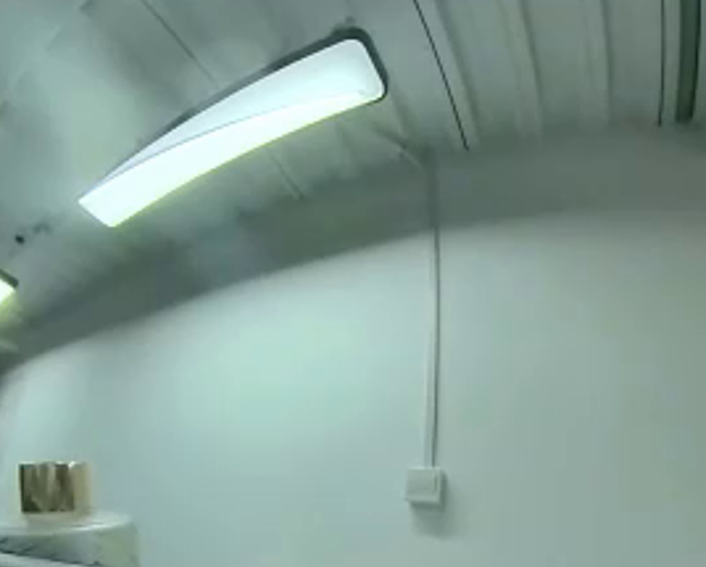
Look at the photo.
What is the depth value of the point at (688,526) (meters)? 0.607 meters
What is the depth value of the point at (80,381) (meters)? 1.916 meters
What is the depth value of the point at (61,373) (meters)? 2.084 meters
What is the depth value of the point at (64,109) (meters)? 1.439 meters
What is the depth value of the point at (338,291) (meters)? 1.413 meters
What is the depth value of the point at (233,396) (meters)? 1.337 meters
